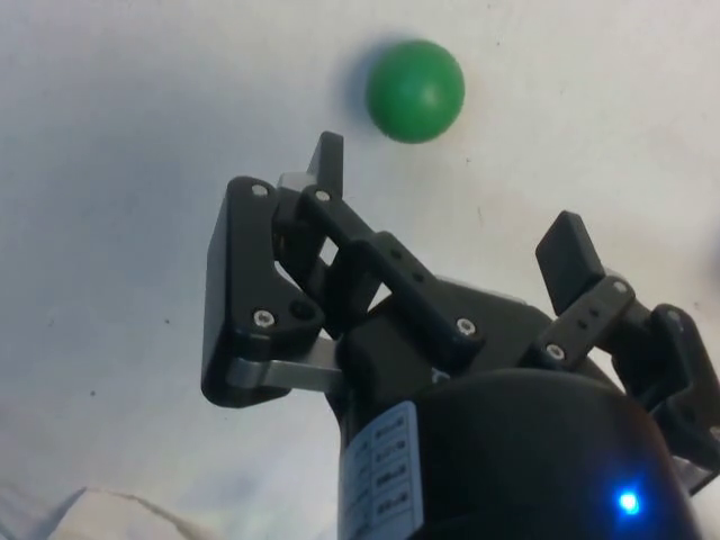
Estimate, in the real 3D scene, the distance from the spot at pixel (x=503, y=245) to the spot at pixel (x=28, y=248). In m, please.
0.265 metres
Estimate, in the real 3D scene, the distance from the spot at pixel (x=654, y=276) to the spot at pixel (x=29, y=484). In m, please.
0.462 metres
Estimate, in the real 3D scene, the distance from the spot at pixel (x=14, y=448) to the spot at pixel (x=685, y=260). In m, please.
0.462 metres
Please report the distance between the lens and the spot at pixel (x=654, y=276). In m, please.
0.402 metres
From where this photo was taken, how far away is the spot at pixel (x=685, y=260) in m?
0.395 metres
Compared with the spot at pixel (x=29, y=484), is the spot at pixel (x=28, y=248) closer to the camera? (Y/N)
Y
